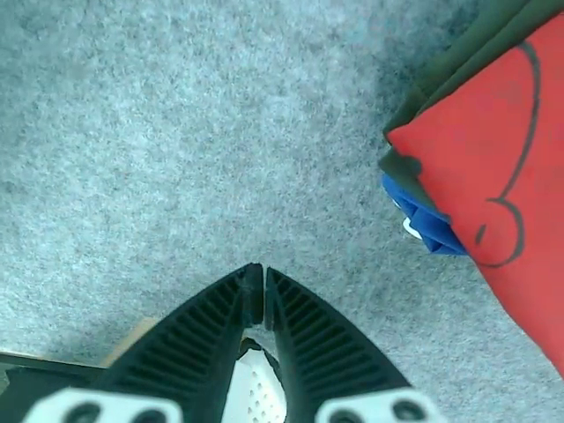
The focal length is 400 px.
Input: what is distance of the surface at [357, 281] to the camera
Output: About 236 mm
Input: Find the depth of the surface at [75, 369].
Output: About 276 mm
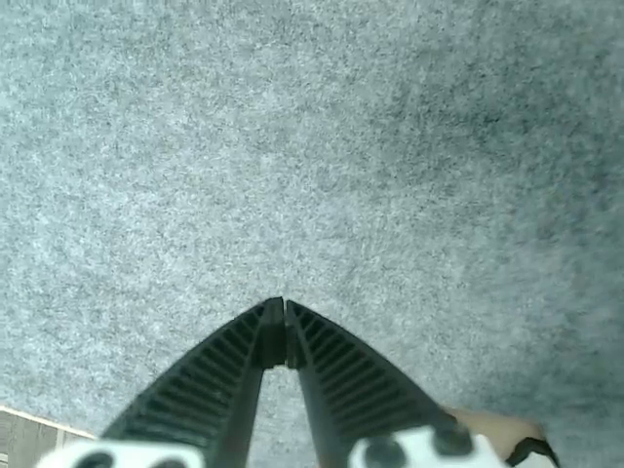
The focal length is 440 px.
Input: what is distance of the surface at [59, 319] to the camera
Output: About 261 mm
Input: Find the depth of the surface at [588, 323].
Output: About 231 mm
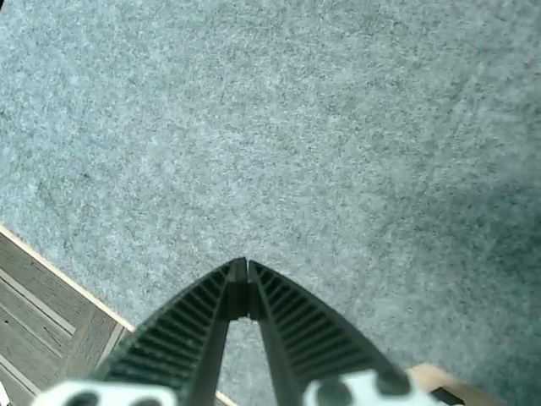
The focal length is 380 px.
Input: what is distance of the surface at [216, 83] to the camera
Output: About 271 mm
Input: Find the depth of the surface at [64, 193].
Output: About 309 mm
